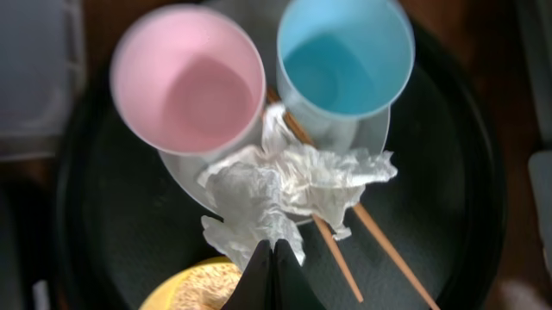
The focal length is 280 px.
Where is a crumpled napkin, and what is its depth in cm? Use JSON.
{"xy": [293, 186], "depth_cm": 20.1}
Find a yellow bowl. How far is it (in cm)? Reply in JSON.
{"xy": [194, 288], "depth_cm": 21.9}
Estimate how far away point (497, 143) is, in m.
0.241
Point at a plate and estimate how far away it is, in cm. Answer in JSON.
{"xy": [382, 141], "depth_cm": 22.7}
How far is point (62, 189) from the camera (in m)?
0.206
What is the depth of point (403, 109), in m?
0.250
